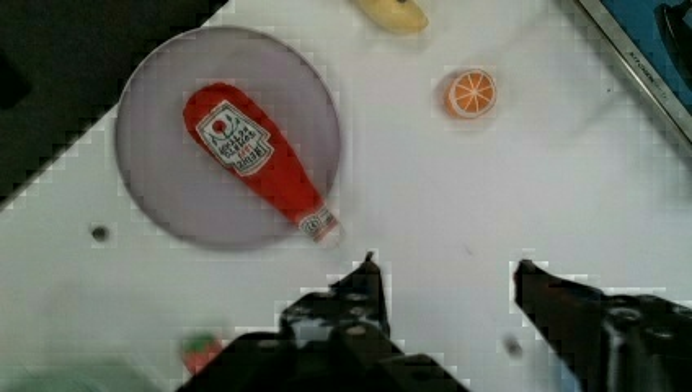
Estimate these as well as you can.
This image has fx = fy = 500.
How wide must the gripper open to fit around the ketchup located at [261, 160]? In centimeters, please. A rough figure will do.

6 centimeters wide.

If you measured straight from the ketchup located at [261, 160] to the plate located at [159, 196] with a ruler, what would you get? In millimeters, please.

roughly 133 millimeters

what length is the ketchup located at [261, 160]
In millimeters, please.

Looks like 204 millimeters.

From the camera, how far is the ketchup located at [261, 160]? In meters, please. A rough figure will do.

Depth: 0.51 meters.

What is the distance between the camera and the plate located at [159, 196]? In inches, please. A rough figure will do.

Close to 22 inches.

